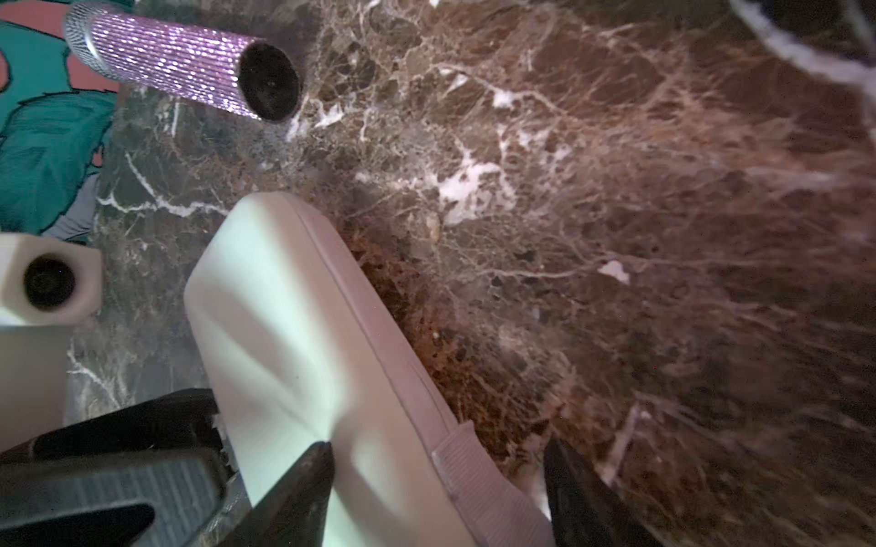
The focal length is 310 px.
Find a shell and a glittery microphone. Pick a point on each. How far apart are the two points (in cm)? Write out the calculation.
Shell: at (285, 331), depth ≈ 10.8 cm
Glittery microphone: at (180, 66), depth ≈ 17.7 cm
Offset across the image ≈ 16.2 cm
Depth offset = 17.7 - 10.8 = 6.9 cm
Straight-line distance = √(offset across the image² + depth offset²) = √(16.2² + 6.9²) = 17.6 cm
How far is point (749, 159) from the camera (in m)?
0.090
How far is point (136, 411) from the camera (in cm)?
14.7
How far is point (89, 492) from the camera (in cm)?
7.5
